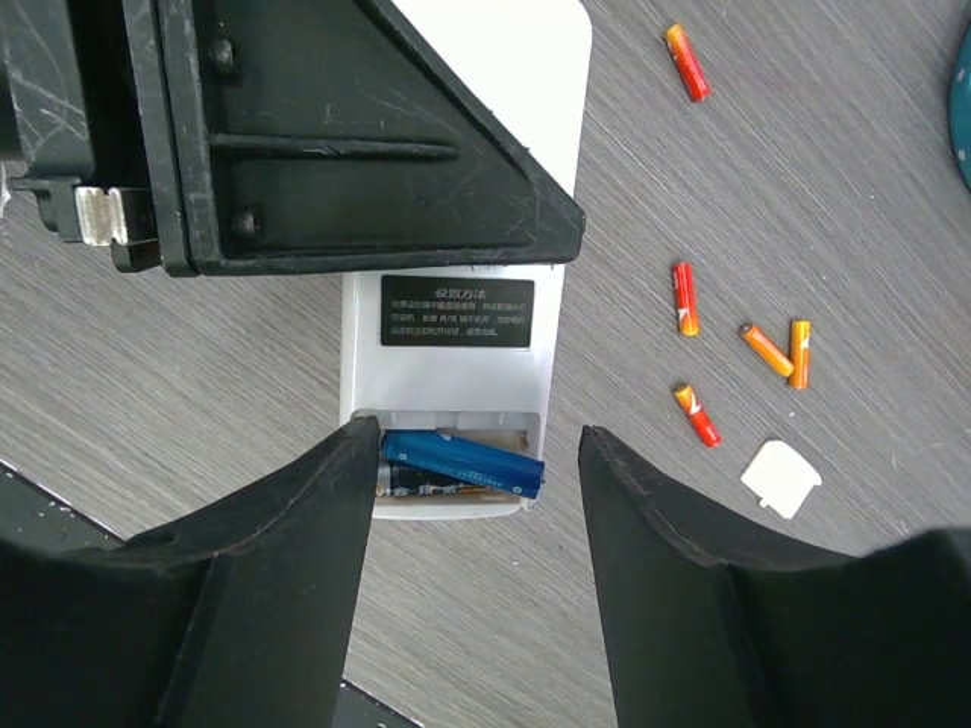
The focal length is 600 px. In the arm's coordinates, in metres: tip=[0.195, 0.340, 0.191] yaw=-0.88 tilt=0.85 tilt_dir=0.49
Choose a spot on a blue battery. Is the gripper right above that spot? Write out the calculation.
Blue battery: at (466, 461)
Where the gripper would land: (476, 434)
Error right in the image ≈ -0.003 m
Error up in the image ≈ -0.007 m
Image right, in the arm's axes = (cos(yaw), sin(yaw)) = (cos(-0.88), sin(-0.88)) = (0.637, -0.771)
Image up, in the arm's axes = (-sin(yaw), cos(yaw)) = (0.771, 0.637)
Move = error right · image right + error up · image up = -0.003 · (0.637, -0.771) + (-0.007) · (0.771, 0.637) = (-0.007, -0.002) m
Target = tip + move = (0.195, 0.340) + (-0.007, -0.002) = (0.188, 0.338) m
Distance to move = √((-0.007)² + (-0.002)²) = 0.007 m
Lined up (within 0.02 m)? 0.007 < 0.02, so yes
